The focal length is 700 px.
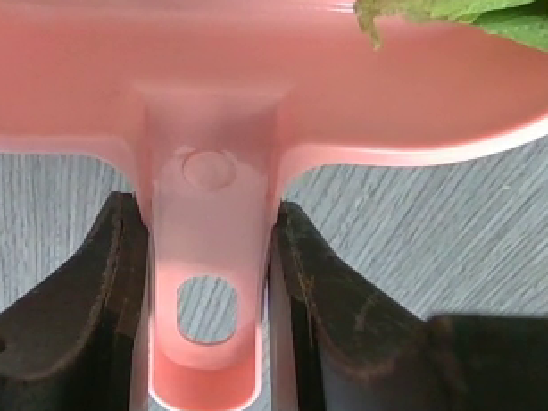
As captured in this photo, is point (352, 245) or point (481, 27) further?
point (352, 245)

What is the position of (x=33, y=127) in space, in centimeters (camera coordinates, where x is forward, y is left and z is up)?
(11.2, 4.0, 1.3)

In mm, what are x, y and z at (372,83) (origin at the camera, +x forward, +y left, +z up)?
(124, -17, 22)

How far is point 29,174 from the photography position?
0.589 ft

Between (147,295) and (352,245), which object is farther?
(352,245)

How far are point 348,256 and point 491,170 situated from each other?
52 millimetres

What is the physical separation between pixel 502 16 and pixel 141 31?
6.4 cm

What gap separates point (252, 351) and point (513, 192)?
0.079m

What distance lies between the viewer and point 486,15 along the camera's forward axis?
11.3 cm

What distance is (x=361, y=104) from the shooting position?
12.1cm

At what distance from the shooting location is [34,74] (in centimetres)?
11.9

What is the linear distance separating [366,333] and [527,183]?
11.4cm

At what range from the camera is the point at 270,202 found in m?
0.125

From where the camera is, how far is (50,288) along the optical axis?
9.6 centimetres

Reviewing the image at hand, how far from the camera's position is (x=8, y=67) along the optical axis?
4.70 inches

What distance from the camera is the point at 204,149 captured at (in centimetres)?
12.0

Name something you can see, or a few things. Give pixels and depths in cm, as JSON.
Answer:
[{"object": "dustpan", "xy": [13, 40], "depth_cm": 12.3}]

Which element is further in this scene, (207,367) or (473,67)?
(207,367)
